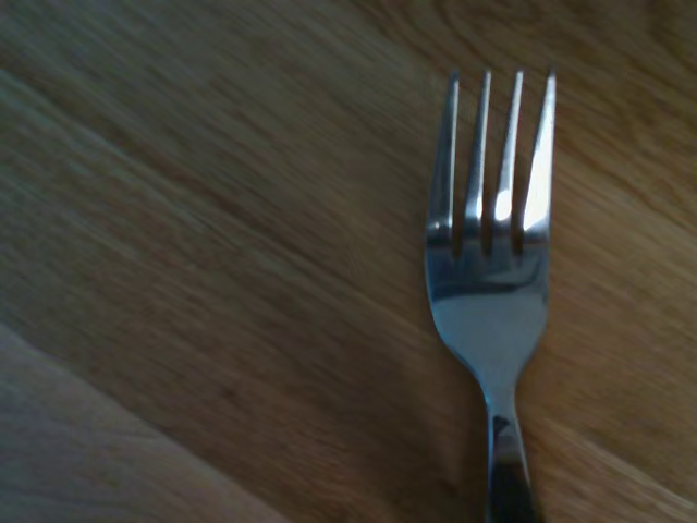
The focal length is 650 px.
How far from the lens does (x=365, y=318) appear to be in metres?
0.150

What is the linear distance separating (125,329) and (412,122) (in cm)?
8.1

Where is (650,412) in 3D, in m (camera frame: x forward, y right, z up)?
(0.148, 0.066, -0.033)

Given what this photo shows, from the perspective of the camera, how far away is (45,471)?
14.9 cm

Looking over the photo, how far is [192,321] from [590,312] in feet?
0.298

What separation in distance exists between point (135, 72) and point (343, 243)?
6.2cm

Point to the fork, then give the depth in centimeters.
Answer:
[491, 283], 14.6 centimeters

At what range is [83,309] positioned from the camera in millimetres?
150

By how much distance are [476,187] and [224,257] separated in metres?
0.060

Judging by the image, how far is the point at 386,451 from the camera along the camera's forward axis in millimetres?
149

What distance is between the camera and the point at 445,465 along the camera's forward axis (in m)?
0.148

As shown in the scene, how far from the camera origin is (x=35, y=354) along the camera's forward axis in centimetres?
15.0

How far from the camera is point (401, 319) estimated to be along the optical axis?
15.0cm

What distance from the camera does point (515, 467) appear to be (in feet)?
0.463

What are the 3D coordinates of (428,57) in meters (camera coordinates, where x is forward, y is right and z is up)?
(0.151, 0.016, 0.048)
